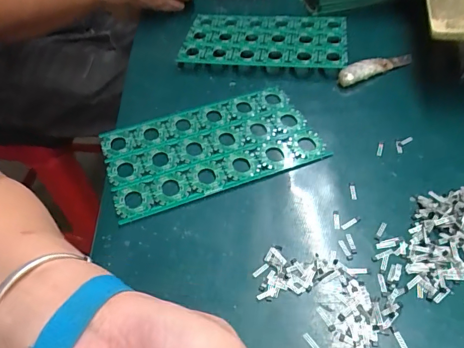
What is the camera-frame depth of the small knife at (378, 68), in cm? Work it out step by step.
Edges: (337, 81), (410, 54)
Actual size across the line of sight ~ 9.2 cm
Size in the image = sqrt((410 - 337)**2 + (81 - 54)**2) = 78 px
Focal length ~ 390 px
Depth = focal length * actual size / size in the image = 390 * 9.2 / 78 = 46.0 cm
